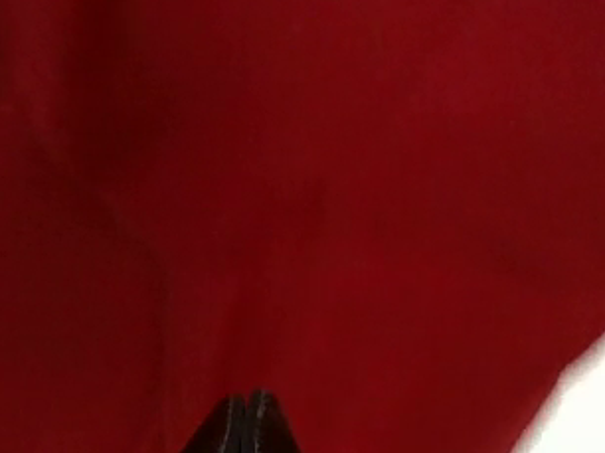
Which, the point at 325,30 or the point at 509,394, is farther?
the point at 509,394

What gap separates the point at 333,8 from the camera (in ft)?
0.648

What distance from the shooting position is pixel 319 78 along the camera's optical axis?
20.2 centimetres

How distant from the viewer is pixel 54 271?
0.222m

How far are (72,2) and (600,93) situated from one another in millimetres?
134

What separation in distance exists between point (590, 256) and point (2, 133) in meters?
0.162

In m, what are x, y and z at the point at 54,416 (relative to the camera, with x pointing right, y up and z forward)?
(-0.077, -0.059, 0.237)

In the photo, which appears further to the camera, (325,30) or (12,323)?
(12,323)

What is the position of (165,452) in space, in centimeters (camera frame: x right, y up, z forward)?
(-4.3, -7.0, 23.6)

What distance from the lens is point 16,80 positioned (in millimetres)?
207

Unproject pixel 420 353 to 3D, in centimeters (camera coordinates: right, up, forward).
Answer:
(3.4, -3.6, 22.3)

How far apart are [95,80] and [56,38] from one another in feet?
0.045

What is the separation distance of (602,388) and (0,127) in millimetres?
184

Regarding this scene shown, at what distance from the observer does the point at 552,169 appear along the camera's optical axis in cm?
20.7

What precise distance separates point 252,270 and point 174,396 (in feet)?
0.156

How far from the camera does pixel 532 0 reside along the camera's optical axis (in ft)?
0.642

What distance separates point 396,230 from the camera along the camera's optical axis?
213 millimetres

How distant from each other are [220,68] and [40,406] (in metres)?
0.118

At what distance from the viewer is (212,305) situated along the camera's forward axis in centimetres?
22.0

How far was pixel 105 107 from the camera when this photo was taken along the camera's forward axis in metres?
0.207

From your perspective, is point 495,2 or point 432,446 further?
point 432,446
